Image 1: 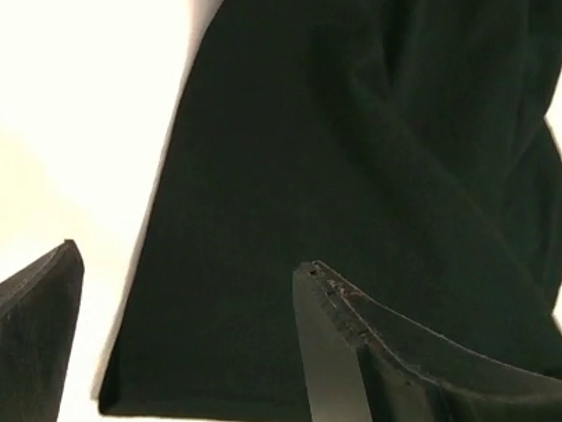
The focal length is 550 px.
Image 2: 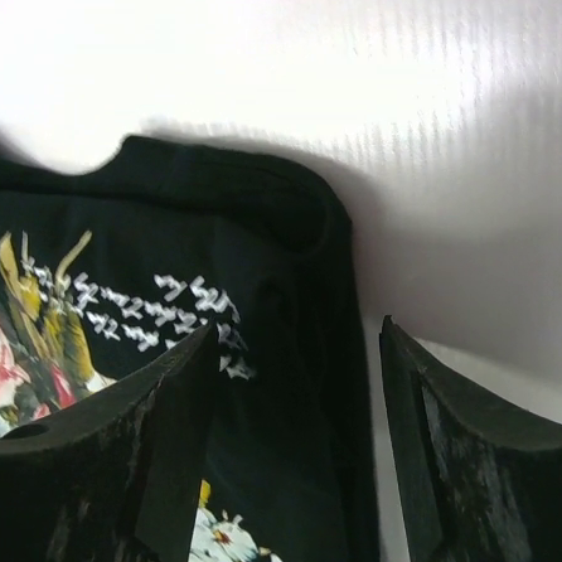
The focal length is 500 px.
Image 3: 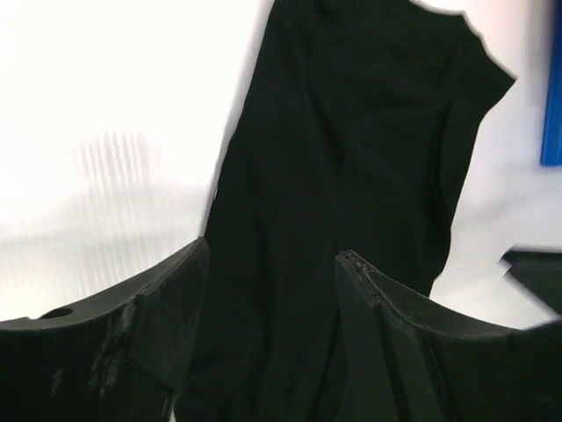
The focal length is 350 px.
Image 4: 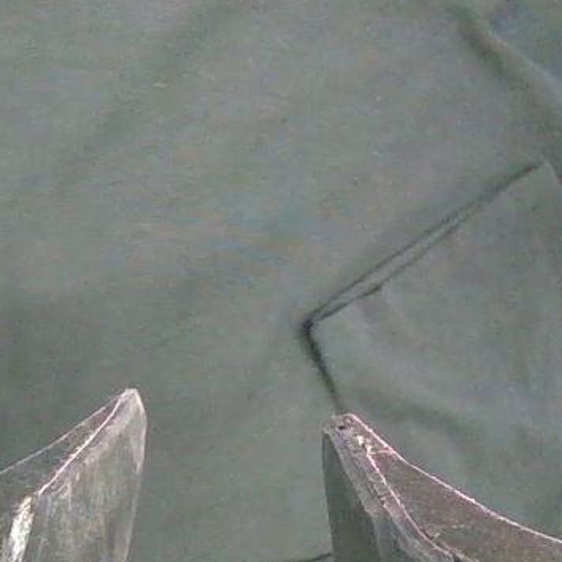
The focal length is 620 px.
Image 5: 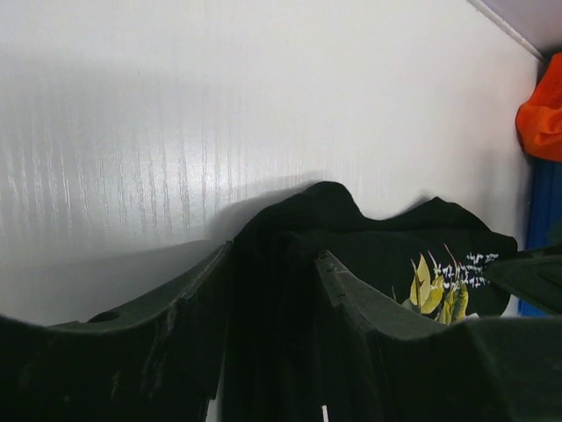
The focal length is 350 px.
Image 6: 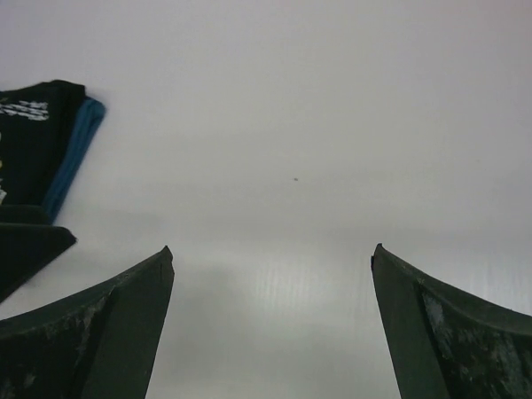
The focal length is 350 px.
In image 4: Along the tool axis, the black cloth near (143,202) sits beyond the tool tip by 9.9 centimetres.
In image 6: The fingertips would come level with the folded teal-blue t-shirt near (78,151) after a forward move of 24.3 centimetres.
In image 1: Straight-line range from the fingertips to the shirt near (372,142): 18.2 centimetres.
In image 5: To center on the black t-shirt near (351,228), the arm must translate right.
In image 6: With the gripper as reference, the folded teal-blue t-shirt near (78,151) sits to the left.
